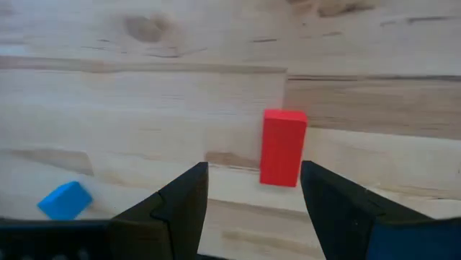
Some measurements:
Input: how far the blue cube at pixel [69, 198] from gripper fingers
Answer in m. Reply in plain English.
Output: Distance is 0.240m.
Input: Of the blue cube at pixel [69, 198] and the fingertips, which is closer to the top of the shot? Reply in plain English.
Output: The fingertips are closer to the top edge than the blue cube at pixel [69, 198].
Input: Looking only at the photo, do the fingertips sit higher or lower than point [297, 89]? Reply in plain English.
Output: In the photo, the fingertips appear lower than point [297, 89].
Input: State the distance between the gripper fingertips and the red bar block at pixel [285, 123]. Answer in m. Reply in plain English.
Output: Something like 0.059m.
